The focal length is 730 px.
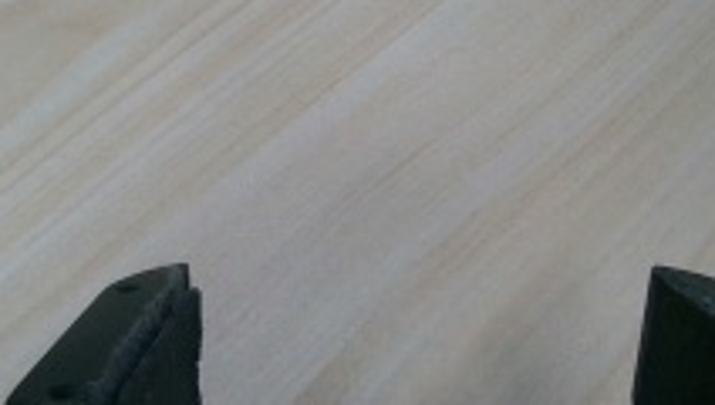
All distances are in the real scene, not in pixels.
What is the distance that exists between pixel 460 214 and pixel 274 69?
55 mm

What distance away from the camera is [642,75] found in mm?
178

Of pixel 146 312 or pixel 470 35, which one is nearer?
pixel 146 312

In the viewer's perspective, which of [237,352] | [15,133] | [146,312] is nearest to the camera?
[146,312]

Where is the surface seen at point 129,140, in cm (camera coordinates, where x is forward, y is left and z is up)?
(15.7, 4.8, 1.3)

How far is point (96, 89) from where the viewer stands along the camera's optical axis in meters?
0.164

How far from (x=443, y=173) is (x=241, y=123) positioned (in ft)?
0.149

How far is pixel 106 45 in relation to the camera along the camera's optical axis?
0.559 ft

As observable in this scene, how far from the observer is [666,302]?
9.3cm

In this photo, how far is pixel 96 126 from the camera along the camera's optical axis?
0.159 metres

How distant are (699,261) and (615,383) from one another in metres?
0.035

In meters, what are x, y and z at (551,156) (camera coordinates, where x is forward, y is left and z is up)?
(0.164, -0.043, 0.010)

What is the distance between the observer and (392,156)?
0.526 ft

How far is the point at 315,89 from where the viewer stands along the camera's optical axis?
0.553ft

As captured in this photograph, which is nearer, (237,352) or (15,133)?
(237,352)

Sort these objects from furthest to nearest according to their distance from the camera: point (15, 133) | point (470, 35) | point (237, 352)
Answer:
point (470, 35) > point (15, 133) > point (237, 352)

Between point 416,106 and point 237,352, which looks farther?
point 416,106

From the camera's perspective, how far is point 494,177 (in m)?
0.160

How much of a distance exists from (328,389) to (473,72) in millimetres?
84

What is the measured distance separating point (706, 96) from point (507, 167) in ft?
0.181

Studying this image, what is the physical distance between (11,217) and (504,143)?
0.342 feet

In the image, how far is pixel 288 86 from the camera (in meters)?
0.168

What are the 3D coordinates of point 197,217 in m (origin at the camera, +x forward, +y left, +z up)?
(0.149, 0.032, -0.003)
